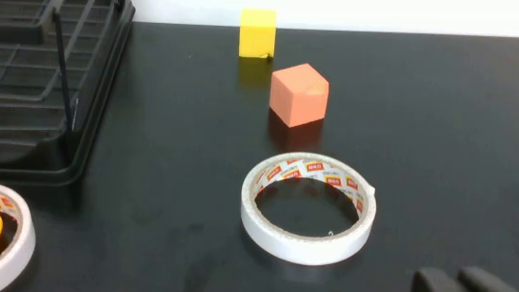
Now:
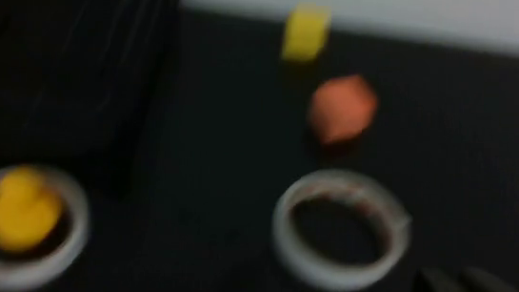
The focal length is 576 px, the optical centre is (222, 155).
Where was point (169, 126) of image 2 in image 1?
[121, 133]
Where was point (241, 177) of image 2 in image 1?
[201, 169]
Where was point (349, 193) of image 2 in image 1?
[316, 170]
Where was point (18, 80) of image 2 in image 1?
out of view
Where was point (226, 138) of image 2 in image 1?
[182, 138]
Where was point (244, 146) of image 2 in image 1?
[202, 143]
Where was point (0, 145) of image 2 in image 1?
out of view
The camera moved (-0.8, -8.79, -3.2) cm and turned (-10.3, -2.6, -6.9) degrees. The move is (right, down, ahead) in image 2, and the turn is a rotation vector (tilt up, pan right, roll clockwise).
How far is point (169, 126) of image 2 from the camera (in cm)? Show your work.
In image 1: (121, 133)
Lens distortion: small
Without the rotation = (121, 133) rotated by (10.3, 2.6, 6.9) degrees = (155, 17)
Shift in y = 17 - 126 = -109 px
Pixels from centre = 17 - 155 = -138 px
Depth = (focal length * move down - pixels from centre * move ahead) / shift = (576 * (-8.79) - (-138) * (-3.2)) / (-109) = (-5063.04 - 441.6) / (-109) = -5504.64 / (-109) = 50.5 cm
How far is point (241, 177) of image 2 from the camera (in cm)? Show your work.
In image 1: (201, 169)
Lens distortion: small
Without the rotation = (201, 169) rotated by (10.3, 2.6, 6.9) degrees = (232, 64)
Shift in y = 64 - 177 = -113 px
Pixels from centre = 64 - 155 = -91 px
Depth = (focal length * move down - pixels from centre * move ahead) / shift = (576 * (-8.79) - (-91) * (-3.2)) / (-113) = (-5063.04 - 291.2) / (-113) = -5354.24 / (-113) = 47.4 cm
